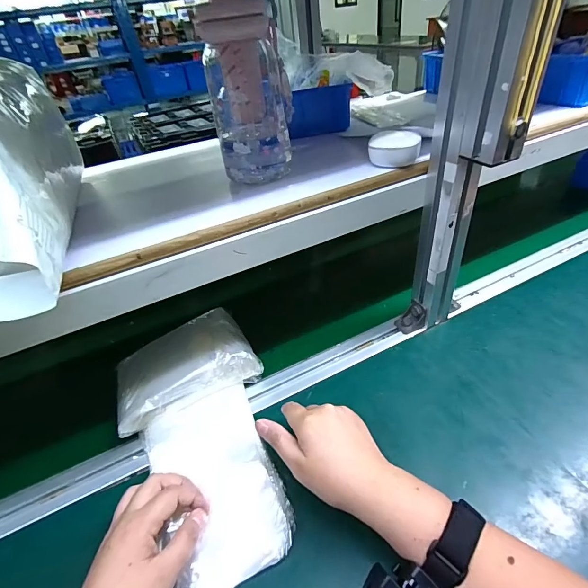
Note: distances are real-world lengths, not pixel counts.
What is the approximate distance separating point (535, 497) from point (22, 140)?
1.766ft

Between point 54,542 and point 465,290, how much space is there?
624 mm

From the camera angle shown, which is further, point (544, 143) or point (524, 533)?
point (544, 143)

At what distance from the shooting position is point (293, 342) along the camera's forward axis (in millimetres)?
539

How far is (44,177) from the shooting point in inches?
11.60

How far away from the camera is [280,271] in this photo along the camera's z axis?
2.776 ft

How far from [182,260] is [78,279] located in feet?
0.27

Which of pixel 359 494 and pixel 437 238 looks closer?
pixel 359 494

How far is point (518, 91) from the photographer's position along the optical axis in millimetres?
291

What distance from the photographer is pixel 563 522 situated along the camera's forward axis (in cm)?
32.1

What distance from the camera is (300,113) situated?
1.644 feet

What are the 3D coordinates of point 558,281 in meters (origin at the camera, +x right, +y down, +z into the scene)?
(0.438, -0.021, 0.577)

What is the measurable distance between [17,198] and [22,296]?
0.07 meters

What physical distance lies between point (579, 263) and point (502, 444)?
1.343 feet

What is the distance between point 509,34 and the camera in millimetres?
271

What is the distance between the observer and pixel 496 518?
0.33 metres

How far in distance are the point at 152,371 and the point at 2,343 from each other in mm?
169

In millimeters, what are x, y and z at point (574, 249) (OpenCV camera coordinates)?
(509, -80, 629)

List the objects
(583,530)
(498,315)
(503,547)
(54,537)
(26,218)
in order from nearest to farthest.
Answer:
(26,218) → (503,547) → (583,530) → (54,537) → (498,315)

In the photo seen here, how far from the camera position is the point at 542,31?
0.27 metres

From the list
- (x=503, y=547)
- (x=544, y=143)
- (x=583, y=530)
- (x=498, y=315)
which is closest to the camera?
(x=503, y=547)

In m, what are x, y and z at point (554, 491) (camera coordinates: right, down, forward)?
(0.252, 0.190, 0.342)

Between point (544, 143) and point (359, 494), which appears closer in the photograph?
point (359, 494)
